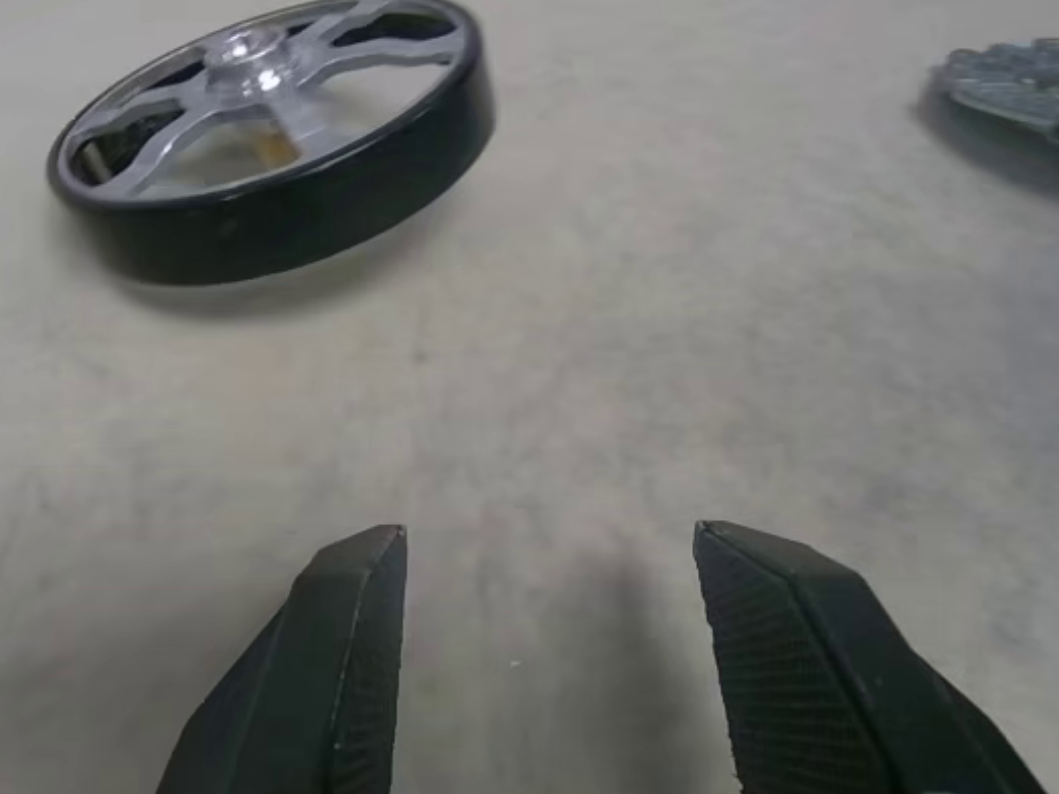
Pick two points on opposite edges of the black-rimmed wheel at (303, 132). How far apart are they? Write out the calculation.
Physical size ≈ 8.1 cm
Edges: (72, 210), (485, 72)
Size in the image = √((485 - 72)² + (210 - 72)²) = 435 px
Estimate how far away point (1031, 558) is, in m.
0.125
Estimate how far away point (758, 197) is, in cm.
18.9
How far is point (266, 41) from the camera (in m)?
0.156
